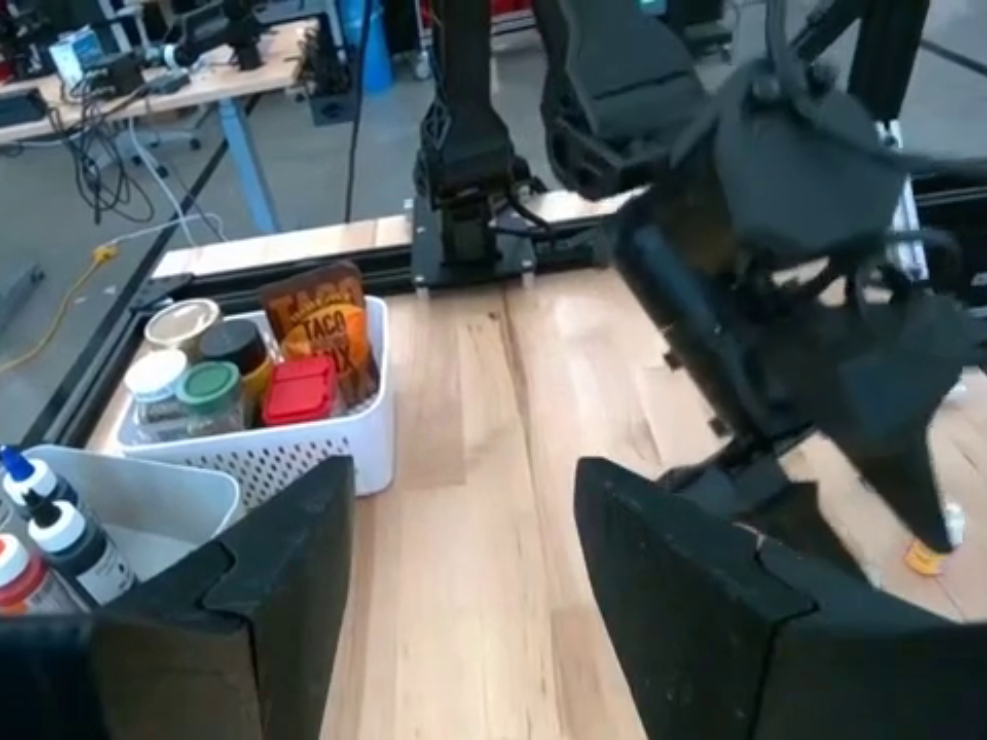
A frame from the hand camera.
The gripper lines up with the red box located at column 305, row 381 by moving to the left.
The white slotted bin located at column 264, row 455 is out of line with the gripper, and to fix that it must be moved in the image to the right.
